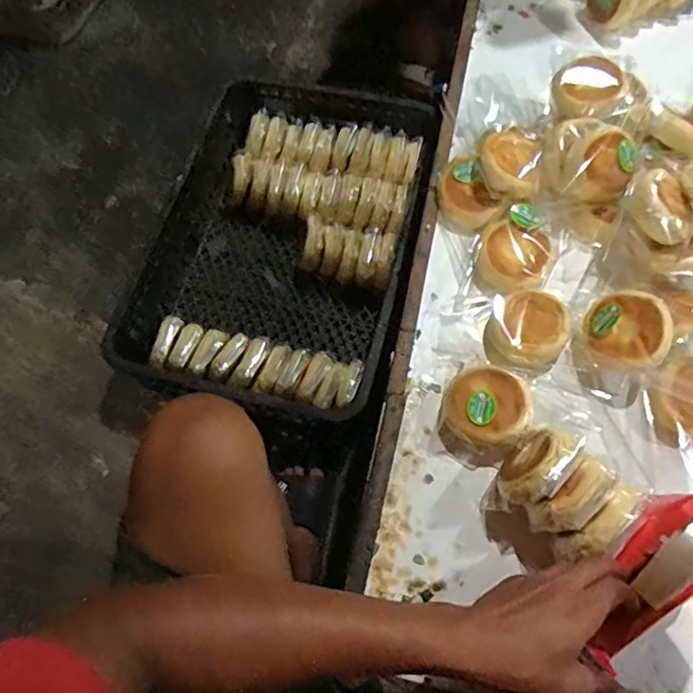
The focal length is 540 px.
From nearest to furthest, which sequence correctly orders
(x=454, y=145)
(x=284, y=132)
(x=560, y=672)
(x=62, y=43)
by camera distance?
(x=560, y=672) → (x=454, y=145) → (x=284, y=132) → (x=62, y=43)

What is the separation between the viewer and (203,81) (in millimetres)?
1375

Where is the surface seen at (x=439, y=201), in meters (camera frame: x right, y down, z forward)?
(0.122, -0.190, 0.713)

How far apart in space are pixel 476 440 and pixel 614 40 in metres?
0.69

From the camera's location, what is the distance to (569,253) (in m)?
0.69

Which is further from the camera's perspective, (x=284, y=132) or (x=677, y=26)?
(x=284, y=132)

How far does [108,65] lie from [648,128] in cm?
120.8

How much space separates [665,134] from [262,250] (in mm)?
670

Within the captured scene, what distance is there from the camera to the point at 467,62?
0.83 m

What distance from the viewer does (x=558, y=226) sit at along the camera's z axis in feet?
2.30

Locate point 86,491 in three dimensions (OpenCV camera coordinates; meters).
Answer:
(-0.419, 0.234, 0.879)

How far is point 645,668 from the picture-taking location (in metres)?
0.54

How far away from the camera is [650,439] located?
1.993 feet

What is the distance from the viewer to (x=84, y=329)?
99.4 centimetres

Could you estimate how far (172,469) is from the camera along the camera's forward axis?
1.365 feet

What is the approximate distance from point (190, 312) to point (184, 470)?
0.61 meters

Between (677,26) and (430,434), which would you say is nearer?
(430,434)

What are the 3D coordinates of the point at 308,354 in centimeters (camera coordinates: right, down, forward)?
(-6.0, 1.3, 85.0)

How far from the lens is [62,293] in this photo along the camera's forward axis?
38.98 inches

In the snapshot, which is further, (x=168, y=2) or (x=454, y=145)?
(x=168, y=2)

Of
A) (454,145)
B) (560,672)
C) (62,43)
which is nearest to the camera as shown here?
(560,672)

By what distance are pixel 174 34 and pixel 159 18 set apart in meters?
0.05

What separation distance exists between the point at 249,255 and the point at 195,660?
788 millimetres
